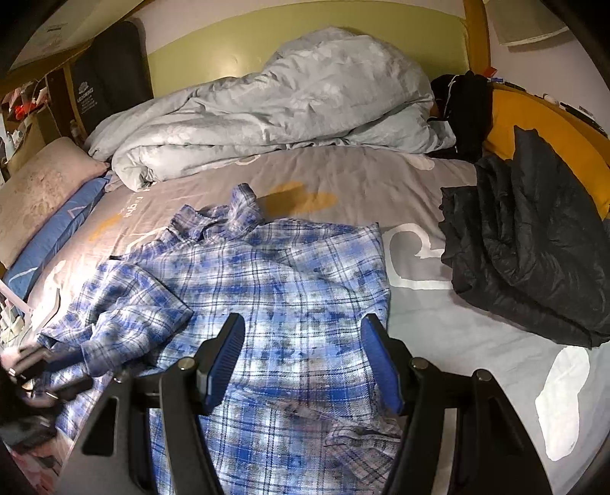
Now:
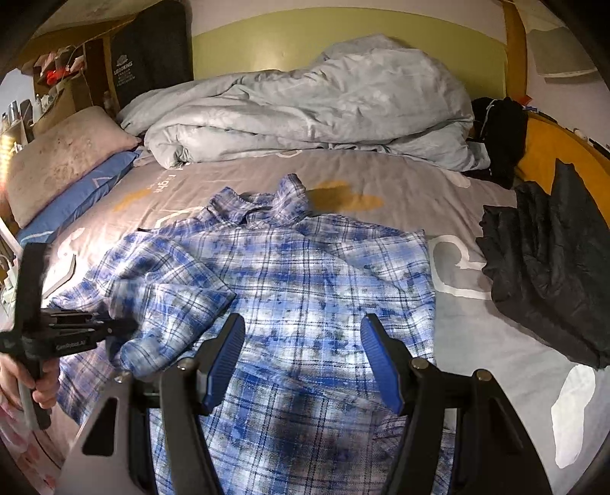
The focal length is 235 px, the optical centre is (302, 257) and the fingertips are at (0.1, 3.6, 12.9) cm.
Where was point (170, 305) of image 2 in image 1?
[134, 321]
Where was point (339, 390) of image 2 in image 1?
[282, 400]
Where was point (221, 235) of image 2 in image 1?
[180, 254]
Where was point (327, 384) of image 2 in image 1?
[269, 394]
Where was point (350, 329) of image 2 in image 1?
[297, 337]
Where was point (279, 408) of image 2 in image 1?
[233, 418]
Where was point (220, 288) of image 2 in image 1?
[179, 307]
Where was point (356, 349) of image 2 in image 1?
[302, 357]
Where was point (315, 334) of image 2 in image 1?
[263, 344]
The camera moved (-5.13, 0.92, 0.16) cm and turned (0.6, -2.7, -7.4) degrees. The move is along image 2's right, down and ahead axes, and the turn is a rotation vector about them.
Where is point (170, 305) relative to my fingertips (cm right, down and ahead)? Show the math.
In image 1: (134, 321)
Lens distortion: too large to triangulate
Estimated depth ≈ 23.3 cm
Right of the camera ≈ -15.0 cm
Down from the camera ≈ 5.4 cm
Offset = (right, down, depth) − fingertips = (-15.0, 5.4, 23.3) − (0.1, 3.6, 12.9) = (-15.1, 1.8, 10.4) cm
Between the fingers? no
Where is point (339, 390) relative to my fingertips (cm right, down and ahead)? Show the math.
In image 1: (282, 400)
Lens distortion: too large to triangulate
Estimated depth ≈ 15.8 cm
Right of the camera ≈ 2.8 cm
Down from the camera ≈ 10.3 cm
Offset = (right, down, depth) − fingertips = (2.8, 10.3, 15.8) − (0.1, 3.6, 12.9) = (2.7, 6.7, 2.9) cm
Between the fingers? no
